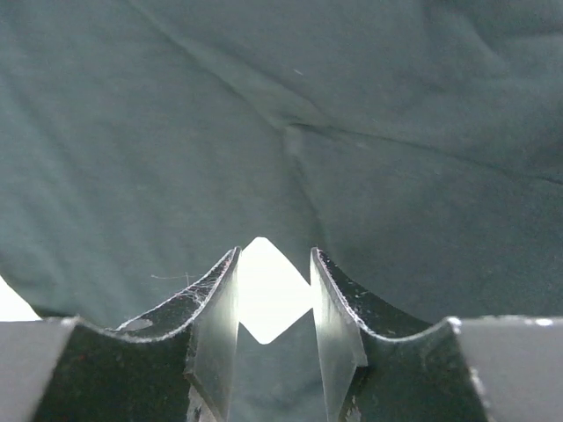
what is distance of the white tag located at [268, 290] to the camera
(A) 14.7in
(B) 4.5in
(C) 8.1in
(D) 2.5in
C
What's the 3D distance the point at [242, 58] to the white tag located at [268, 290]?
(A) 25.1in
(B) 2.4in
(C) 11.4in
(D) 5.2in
D
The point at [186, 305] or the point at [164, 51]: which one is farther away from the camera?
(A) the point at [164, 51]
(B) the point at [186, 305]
A
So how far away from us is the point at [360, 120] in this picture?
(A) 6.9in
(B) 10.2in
A
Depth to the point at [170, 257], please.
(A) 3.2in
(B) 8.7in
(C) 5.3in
B
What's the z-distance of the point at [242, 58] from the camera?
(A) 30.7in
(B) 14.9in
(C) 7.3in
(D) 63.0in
C
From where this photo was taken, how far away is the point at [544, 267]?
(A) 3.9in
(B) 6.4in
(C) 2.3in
B
